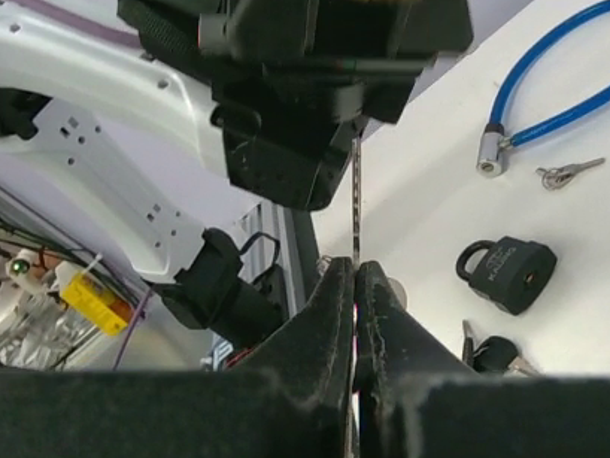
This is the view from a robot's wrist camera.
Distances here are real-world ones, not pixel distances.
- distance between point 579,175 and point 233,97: 0.321 m
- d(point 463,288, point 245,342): 0.261 m
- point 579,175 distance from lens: 0.471 m
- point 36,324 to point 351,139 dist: 1.287 m
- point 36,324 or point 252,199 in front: point 252,199
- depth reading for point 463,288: 0.489 m
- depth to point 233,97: 0.294 m
